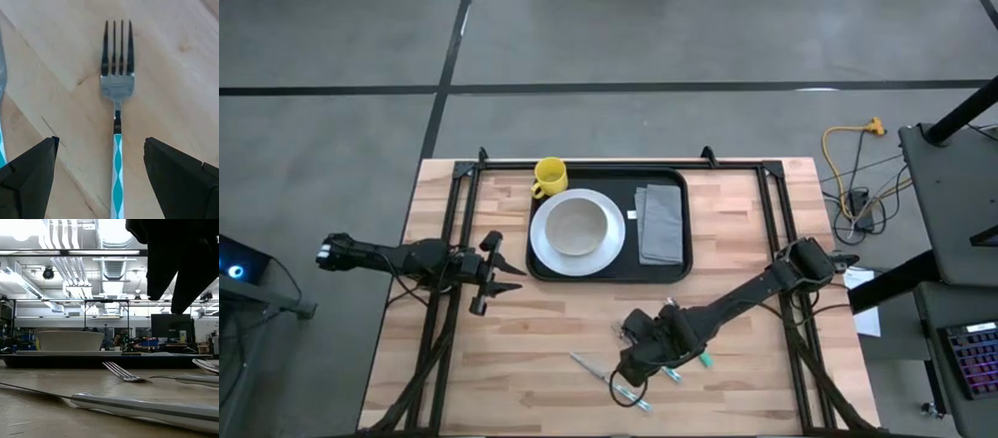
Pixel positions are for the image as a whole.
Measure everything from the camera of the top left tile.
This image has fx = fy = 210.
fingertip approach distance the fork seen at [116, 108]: 0.07 meters.
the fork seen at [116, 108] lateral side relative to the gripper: Right.
